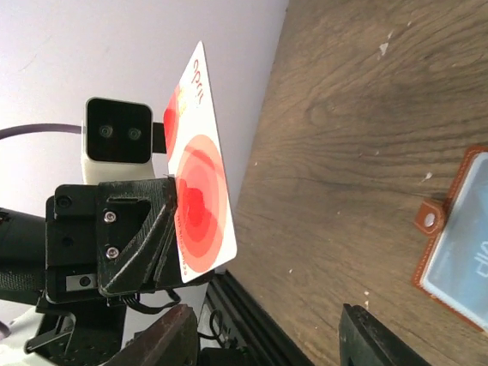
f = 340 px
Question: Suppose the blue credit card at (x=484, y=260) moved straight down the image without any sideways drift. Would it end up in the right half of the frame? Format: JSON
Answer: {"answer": "yes"}

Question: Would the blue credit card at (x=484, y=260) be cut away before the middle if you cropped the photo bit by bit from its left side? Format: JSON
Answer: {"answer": "no"}

